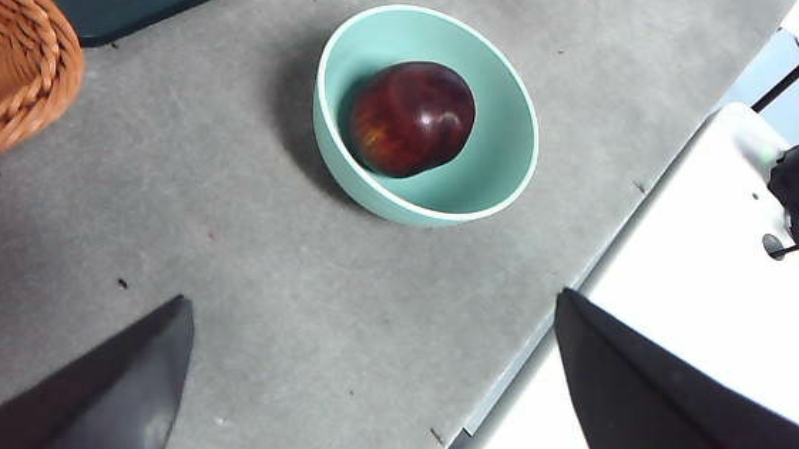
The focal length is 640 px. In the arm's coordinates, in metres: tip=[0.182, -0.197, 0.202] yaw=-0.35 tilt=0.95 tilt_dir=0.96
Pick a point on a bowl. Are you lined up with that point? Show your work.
Bowl: pixel (487, 154)
Where the gripper would land if it went straight down: (235, 444)
Gap right in the picture ≈ 0.117 m
Gap up in the picture ≈ 0.145 m
Picture right, in the arm's axes = (cos(yaw), sin(yaw)) = (cos(-0.35), sin(-0.35)) = (0.939, -0.343)
Picture up, in the arm's axes = (-sin(yaw), cos(yaw)) = (0.343, 0.939)
Move = gap right × picture right + gap up × picture up = 0.117 × (0.939, -0.343) + 0.145 × (0.343, 0.939) = (0.160, 0.096) m
New position = tip + move = (0.182, -0.197) + (0.160, 0.096) = (0.342, -0.101) m
Length of the move = √(0.160² + 0.096²) = 0.187 m
Lined up (within 0.02 m)? 0.187 ≥ 0.02, so no
